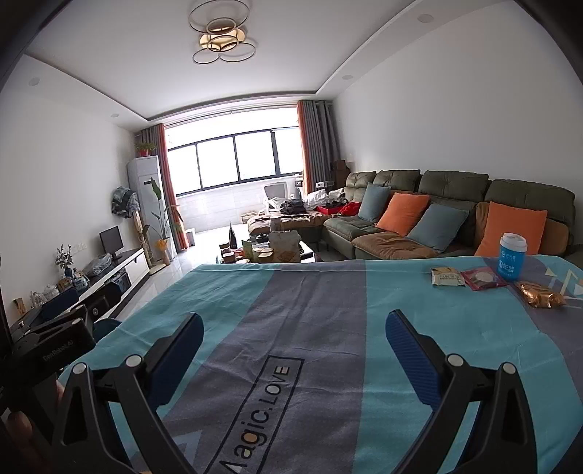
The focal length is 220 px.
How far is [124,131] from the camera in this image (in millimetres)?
2406

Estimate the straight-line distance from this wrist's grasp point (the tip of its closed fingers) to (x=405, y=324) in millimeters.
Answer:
64

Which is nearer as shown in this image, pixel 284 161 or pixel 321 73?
pixel 321 73

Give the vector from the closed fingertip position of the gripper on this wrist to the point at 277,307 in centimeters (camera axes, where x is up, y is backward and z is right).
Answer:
(-4.1, -18.4, -2.4)

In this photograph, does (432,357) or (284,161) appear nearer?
(432,357)

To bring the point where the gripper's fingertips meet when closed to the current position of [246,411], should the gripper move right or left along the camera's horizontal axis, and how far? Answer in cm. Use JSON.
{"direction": "left", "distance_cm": 4.2}

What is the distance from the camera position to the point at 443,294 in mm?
274

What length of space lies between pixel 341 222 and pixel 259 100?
248.5 cm

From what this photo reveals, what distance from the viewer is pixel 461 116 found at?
1.131 metres

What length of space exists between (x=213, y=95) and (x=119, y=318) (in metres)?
3.075

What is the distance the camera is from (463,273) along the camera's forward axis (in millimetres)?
305

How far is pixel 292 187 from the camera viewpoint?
4.319 m

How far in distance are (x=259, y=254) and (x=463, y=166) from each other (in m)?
1.671

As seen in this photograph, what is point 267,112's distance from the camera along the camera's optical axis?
11.387 ft

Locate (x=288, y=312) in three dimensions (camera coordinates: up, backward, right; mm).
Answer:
(-81, -296, -8)

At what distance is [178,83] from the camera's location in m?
1.820

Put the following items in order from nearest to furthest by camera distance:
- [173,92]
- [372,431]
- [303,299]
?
[372,431]
[303,299]
[173,92]

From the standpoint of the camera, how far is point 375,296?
0.987 feet

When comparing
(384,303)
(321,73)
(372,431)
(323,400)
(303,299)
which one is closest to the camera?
(372,431)

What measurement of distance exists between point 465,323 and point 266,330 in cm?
25.2

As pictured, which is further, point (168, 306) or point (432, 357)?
point (168, 306)

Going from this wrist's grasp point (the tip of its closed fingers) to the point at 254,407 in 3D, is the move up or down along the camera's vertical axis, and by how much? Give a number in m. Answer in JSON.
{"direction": "down", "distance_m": 0.096}

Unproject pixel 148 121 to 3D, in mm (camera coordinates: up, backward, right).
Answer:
(2085, -2539, -2305)

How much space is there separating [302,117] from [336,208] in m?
1.914

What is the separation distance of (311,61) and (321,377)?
297.1 cm

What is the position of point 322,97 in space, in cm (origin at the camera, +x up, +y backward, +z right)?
(262.4, -309.2, 48.3)

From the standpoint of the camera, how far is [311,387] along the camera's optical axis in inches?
6.87
